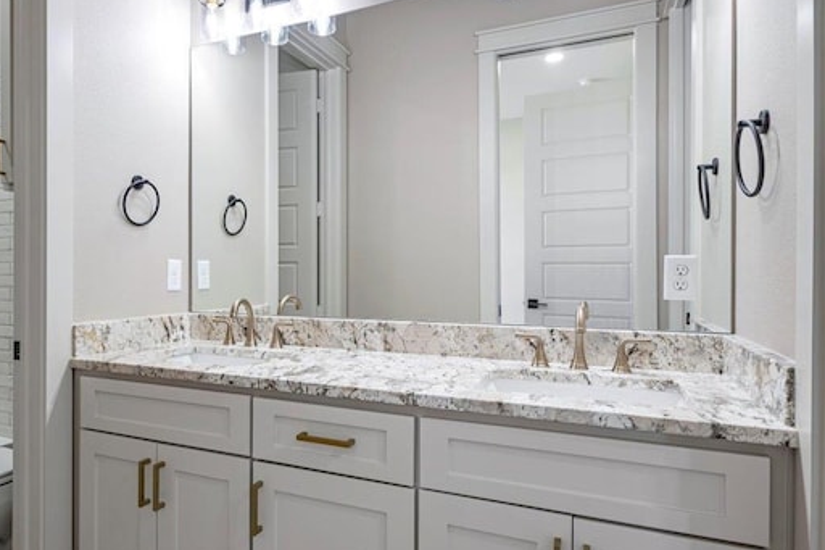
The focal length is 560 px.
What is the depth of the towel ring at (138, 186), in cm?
189.2
